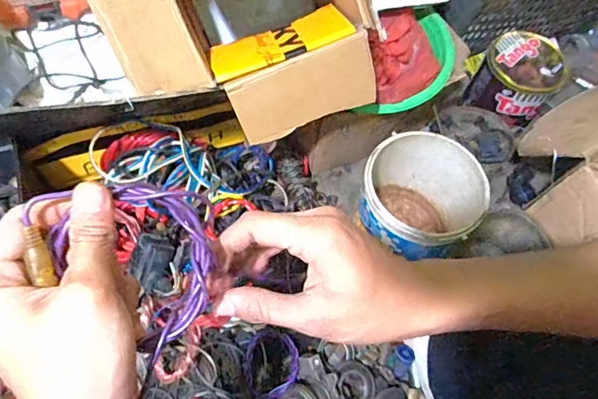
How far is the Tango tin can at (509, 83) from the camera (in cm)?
89.5
